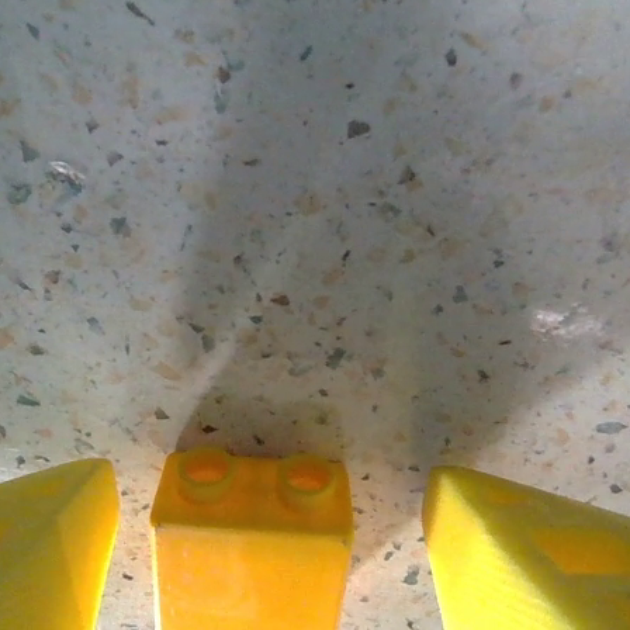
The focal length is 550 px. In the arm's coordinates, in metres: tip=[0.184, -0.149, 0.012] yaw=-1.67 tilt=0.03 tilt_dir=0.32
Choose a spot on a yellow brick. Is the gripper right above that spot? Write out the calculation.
Yellow brick: at (251, 532)
Spot straight below the gripper: (268, 492)
Offset right in the picture ~ -0.002 m
Offset up in the picture ~ 0.002 m
Picture right, in the arm's axes = (cos(yaw), sin(yaw)) = (cos(-1.67), sin(-1.67)) = (-0.099, -0.995)
Picture up, in the arm's axes = (-sin(yaw), cos(yaw)) = (0.995, -0.099)
Move = offset right * picture right + offset up * picture up = -0.002 * (-0.099, -0.995) + 0.002 * (0.995, -0.099) = (0.002, 0.002) m
Goal = tip + move = (0.184, -0.149) + (0.002, 0.002) = (0.186, -0.147) m
Length of the move = sqrt(0.002**2 + 0.002**2) = 0.003 m
Lined up (within 0.02 m)? 0.003 < 0.02, so yes
